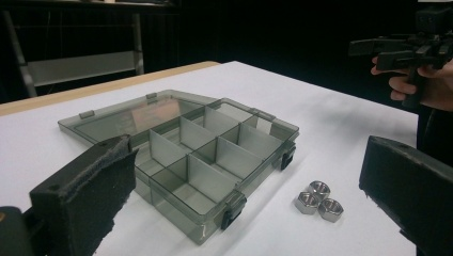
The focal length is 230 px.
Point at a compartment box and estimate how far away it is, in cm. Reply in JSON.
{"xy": [213, 145], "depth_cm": 26.6}
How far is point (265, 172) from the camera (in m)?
0.26
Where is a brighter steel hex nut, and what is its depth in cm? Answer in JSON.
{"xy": [318, 188], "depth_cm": 26.4}
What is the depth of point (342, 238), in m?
0.22
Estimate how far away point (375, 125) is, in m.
0.45
